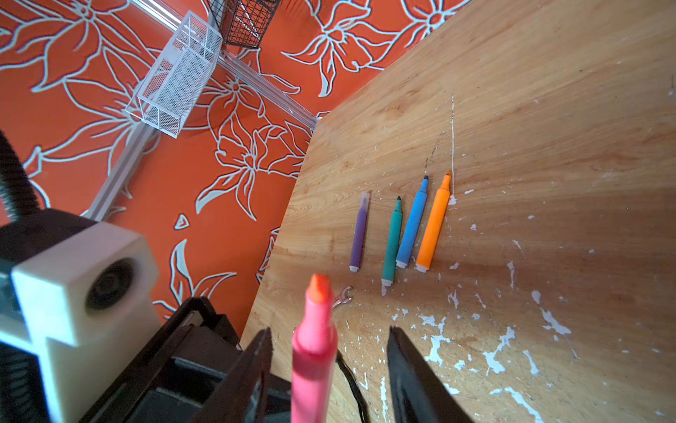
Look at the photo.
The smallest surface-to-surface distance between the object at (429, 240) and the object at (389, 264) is 1.5 in.
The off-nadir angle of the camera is 60°.
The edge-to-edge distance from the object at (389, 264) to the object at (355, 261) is 2.4 in.
